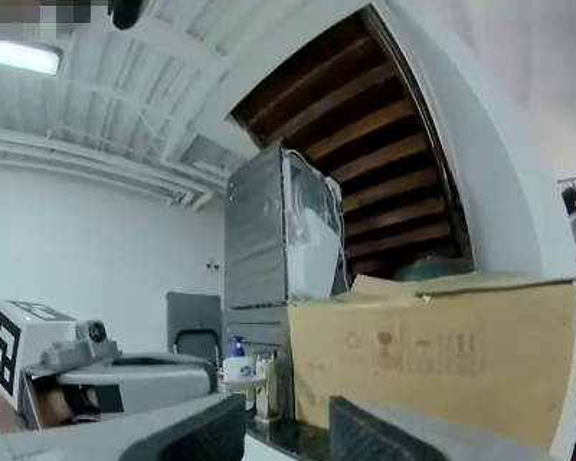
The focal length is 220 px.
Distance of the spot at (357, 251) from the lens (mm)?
2448 millimeters
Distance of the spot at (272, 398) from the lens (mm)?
404 millimeters
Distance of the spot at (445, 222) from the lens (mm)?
1877 millimeters
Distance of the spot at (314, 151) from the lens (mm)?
1935 millimeters
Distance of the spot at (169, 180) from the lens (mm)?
2289 millimeters
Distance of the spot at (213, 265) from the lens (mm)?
2749 millimeters
